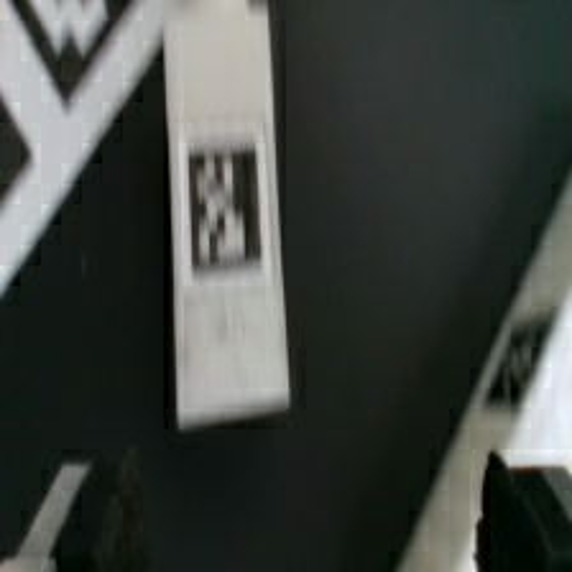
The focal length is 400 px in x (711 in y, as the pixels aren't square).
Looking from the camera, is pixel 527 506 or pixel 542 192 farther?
pixel 542 192

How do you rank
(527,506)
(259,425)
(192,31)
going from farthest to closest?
(259,425), (192,31), (527,506)

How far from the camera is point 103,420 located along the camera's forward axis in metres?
0.134

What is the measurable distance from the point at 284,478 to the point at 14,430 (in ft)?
0.291

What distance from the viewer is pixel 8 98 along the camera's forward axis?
14.0 cm

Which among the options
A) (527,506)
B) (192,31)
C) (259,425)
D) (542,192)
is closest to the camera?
(527,506)

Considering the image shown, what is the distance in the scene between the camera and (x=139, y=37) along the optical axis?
0.147 m

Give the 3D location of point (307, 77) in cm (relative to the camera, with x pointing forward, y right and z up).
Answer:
(15.4, 0.7, 4.4)

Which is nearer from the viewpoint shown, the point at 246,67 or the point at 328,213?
the point at 246,67

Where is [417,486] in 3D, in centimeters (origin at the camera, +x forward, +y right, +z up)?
(14.3, 4.5, -4.1)

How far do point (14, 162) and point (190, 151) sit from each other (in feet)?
0.227

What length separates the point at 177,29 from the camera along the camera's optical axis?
0.389 feet

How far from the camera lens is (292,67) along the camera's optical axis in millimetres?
153

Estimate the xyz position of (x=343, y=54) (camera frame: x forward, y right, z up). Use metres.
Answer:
(0.156, 0.021, 0.049)

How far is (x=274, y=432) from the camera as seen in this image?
14.0cm

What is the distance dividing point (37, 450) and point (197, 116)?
81 millimetres

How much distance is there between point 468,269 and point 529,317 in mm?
22

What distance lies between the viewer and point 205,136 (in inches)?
4.61

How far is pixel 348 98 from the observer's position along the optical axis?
0.509 ft

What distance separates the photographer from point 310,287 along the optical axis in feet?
0.480

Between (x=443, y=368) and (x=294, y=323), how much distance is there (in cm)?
5.6

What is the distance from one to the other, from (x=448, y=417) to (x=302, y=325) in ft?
0.185
